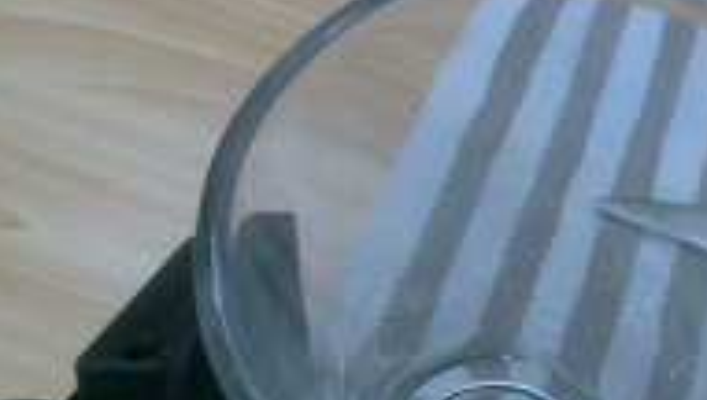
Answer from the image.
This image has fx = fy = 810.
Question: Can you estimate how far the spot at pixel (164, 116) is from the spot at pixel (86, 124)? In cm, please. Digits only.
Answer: 2.2

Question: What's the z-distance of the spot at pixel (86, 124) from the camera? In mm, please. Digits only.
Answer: 246

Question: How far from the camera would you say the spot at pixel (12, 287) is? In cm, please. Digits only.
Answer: 22.1

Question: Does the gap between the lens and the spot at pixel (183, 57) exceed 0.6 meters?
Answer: No.

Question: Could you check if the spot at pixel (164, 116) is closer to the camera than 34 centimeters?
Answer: Yes.

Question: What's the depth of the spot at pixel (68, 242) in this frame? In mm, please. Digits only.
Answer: 226

